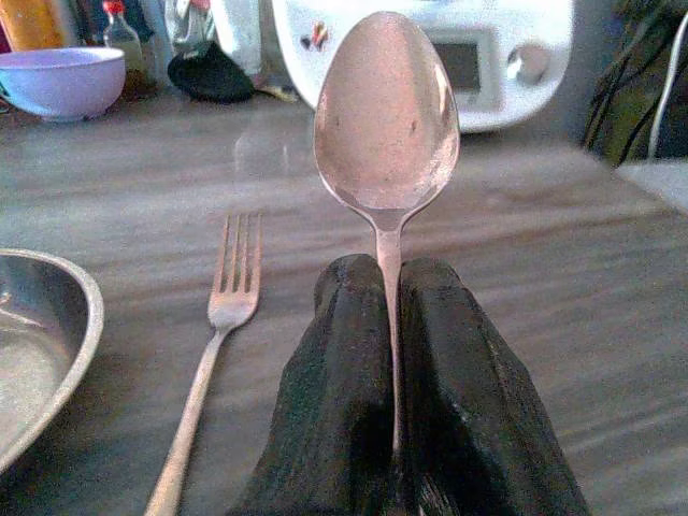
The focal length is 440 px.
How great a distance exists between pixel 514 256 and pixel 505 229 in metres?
0.03

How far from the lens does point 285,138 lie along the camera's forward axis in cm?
43.4

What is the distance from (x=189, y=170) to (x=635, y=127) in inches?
21.99

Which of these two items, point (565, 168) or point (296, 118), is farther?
point (296, 118)

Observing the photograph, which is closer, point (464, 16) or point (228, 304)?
point (228, 304)

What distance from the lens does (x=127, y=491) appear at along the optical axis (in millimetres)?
132

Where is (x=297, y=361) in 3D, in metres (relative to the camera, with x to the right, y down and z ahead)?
(-0.008, 0.017, 0.069)

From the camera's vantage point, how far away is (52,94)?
438 mm

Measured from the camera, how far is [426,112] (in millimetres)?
122

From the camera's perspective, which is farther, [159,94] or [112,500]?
[159,94]

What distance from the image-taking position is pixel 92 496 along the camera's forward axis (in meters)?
0.13

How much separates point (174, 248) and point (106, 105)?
331mm

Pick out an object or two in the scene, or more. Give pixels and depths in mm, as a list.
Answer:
- spoon (385, 119): 122 mm

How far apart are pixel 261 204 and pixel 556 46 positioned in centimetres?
30.9

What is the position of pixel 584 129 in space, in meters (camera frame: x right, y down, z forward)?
(0.391, -0.201, 0.716)

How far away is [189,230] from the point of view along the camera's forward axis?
271mm

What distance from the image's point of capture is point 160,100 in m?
0.55

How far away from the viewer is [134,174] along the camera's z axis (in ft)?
1.16
